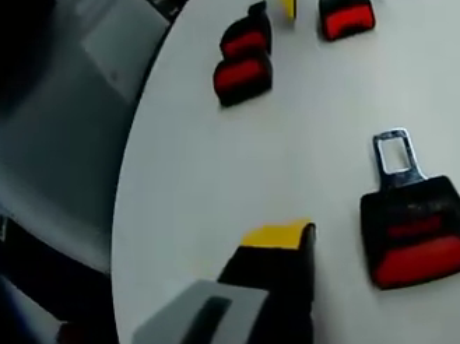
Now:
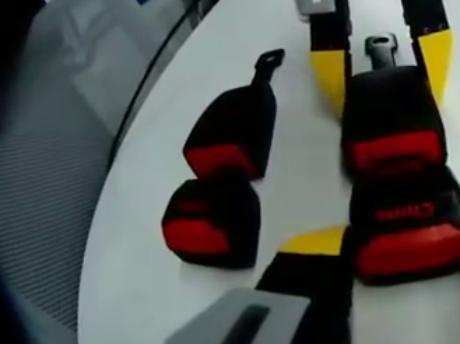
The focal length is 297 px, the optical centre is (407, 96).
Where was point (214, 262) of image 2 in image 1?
[246, 95]
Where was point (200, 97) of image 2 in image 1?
[207, 40]
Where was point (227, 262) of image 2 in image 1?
[254, 91]
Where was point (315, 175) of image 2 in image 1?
[300, 50]
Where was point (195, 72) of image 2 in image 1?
[195, 30]
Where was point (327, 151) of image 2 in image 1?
[306, 39]
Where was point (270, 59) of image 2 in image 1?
[256, 8]
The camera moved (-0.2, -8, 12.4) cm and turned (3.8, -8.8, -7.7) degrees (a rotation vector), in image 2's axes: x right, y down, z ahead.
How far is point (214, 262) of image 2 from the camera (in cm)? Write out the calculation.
In image 1: (246, 95)
Lens distortion: too large to triangulate
Estimated depth ≈ 10.1 cm
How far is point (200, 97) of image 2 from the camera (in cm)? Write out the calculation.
In image 1: (207, 40)
Lens distortion: too large to triangulate
Estimated depth ≈ 22.4 cm
